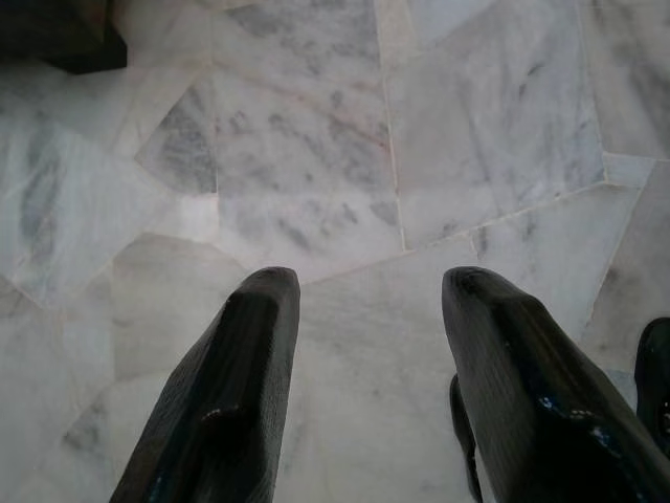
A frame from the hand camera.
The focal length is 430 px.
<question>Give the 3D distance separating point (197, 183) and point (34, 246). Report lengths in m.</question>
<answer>My estimate is 0.396 m.</answer>
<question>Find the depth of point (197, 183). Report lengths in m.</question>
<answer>I'd estimate 0.807 m.</answer>
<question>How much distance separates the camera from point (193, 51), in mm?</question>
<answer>It's 850 mm away.</answer>
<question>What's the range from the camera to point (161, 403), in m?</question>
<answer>0.062 m from the camera.</answer>
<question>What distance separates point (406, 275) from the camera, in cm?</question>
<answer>Roughly 69.4 cm from the viewpoint.</answer>
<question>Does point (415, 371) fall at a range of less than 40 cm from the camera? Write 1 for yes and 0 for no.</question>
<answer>0</answer>
